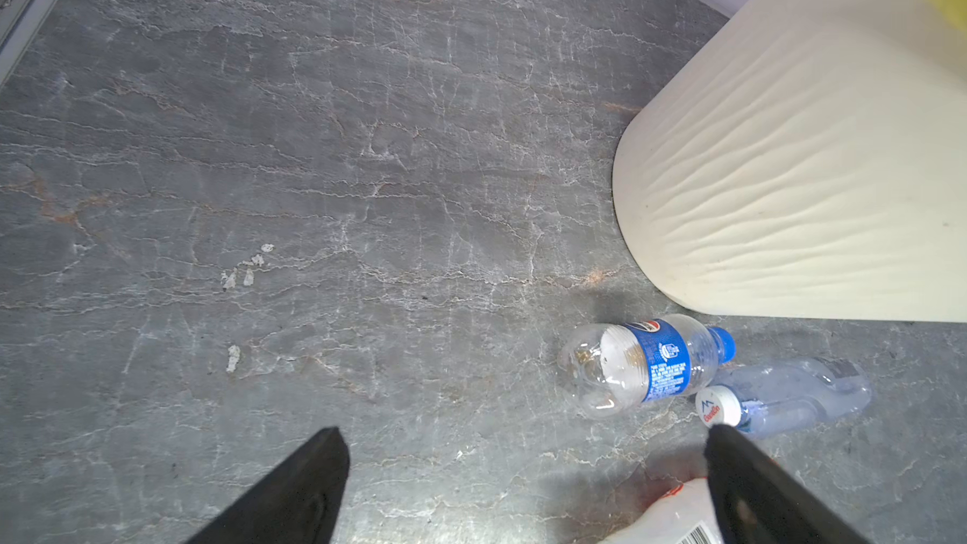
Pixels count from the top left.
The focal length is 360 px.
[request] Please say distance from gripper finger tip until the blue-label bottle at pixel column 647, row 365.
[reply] 19.5 centimeters
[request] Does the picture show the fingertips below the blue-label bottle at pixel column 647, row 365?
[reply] yes
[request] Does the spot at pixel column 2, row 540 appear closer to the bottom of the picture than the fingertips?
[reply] yes
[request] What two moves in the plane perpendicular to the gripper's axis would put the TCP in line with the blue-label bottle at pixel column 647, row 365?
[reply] right: 9.5 centimeters, down: 10.3 centimeters
